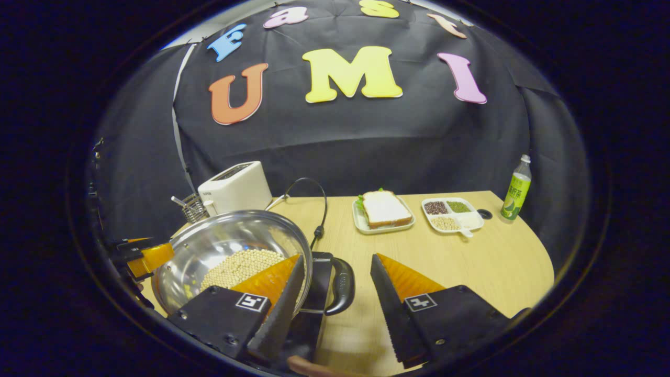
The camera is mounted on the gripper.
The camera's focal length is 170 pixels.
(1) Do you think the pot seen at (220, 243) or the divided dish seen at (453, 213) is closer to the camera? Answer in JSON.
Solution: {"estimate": "pot"}
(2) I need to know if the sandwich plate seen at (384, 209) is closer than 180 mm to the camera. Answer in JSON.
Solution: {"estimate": false}
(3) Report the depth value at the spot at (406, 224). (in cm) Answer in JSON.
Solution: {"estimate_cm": 37.5}
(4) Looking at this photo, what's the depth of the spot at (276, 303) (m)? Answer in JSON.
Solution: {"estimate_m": 0.070}
